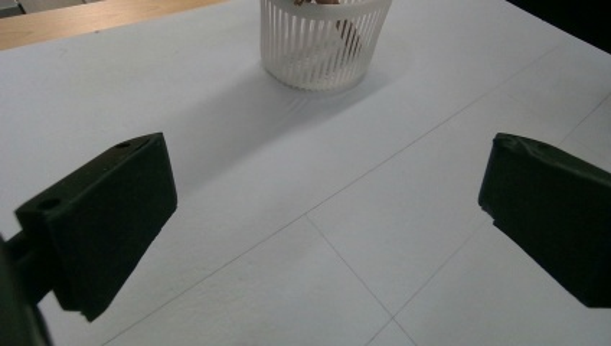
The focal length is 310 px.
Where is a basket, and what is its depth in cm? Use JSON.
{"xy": [319, 38], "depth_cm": 26.8}
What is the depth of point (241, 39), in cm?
36.2
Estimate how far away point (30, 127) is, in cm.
24.9
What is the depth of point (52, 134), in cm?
24.8
